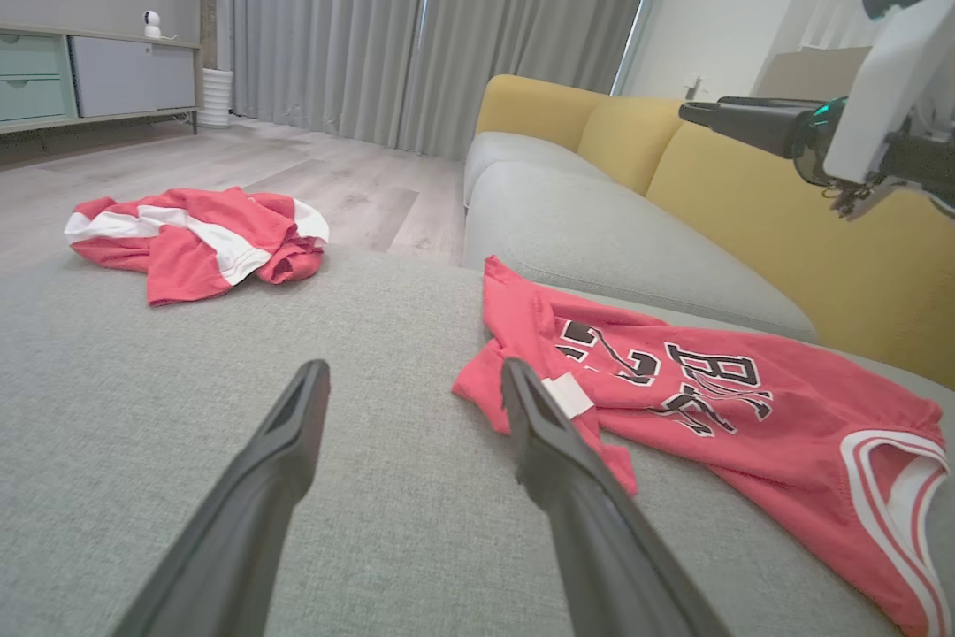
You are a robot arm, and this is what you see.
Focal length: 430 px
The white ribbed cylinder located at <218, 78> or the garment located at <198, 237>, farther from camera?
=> The more distant is the white ribbed cylinder.
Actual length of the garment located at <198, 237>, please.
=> I'd put the garment located at <198, 237> at 21.4 cm.
